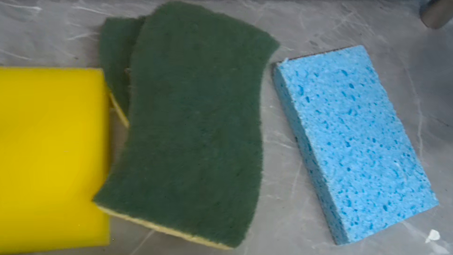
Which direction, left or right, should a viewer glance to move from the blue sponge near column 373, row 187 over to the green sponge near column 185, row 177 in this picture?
left
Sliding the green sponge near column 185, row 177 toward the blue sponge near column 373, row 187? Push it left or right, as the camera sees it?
right
